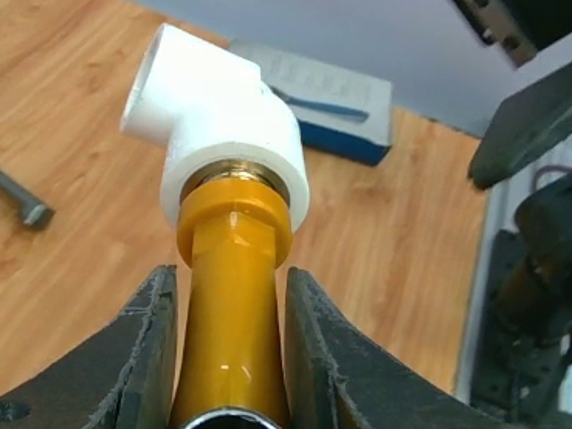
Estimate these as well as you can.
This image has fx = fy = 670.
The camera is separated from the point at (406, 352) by 0.56 metres.
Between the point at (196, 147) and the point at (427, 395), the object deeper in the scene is the point at (196, 147).
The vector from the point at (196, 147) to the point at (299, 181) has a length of 0.03 metres.
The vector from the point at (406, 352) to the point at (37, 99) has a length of 0.42 metres.
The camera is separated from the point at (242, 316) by 0.13 metres.
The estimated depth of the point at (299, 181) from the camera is 0.17 metres.
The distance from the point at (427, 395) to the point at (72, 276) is 0.48 metres.
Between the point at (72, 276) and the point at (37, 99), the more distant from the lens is the point at (37, 99).
